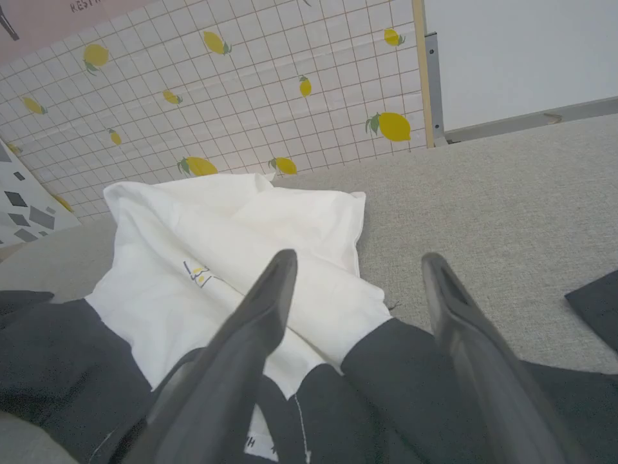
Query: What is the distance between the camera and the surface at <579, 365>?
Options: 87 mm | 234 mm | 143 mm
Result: 143 mm
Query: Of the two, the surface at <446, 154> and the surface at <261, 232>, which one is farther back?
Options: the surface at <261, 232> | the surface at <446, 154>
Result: the surface at <446, 154>
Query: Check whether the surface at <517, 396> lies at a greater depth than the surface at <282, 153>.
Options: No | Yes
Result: No
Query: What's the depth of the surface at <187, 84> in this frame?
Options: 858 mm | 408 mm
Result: 858 mm
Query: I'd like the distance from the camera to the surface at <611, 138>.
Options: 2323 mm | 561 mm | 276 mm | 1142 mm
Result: 276 mm
